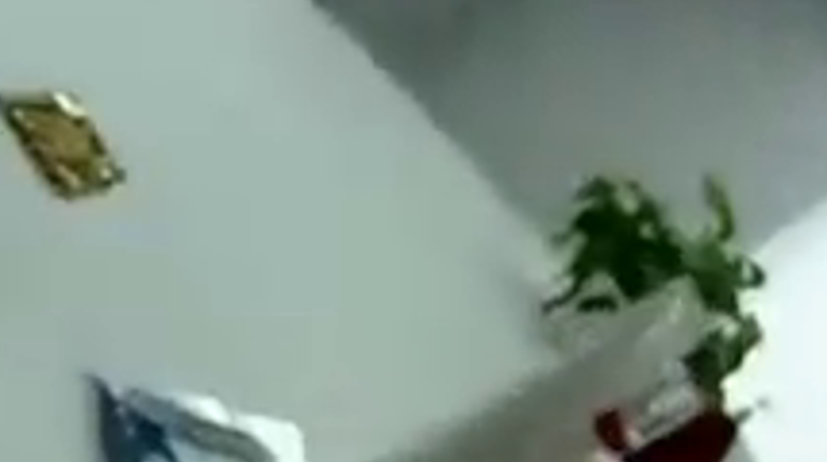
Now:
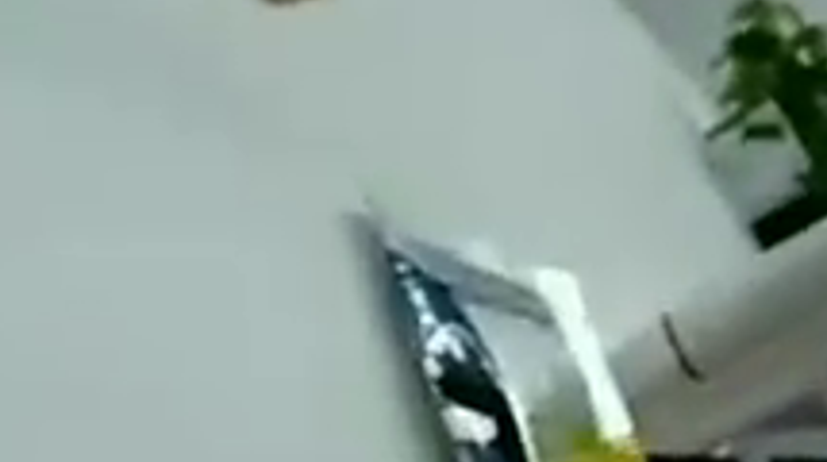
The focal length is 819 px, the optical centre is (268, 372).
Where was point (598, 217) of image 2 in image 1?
[362, 380]
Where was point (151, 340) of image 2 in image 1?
out of view
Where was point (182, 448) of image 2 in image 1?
out of view
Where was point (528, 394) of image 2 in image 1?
out of view
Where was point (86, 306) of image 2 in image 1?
out of view
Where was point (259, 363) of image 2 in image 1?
out of view
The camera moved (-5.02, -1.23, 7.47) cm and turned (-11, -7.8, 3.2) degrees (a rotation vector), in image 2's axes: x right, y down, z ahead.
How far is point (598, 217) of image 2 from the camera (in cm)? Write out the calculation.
Same point in image 1: (362, 380)
Lens distortion: too large to triangulate
Depth ~ 39.0 cm
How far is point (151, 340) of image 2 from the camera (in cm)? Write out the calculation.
Same point in image 1: out of view, so can't triangulate
Depth ~ 14.9 cm
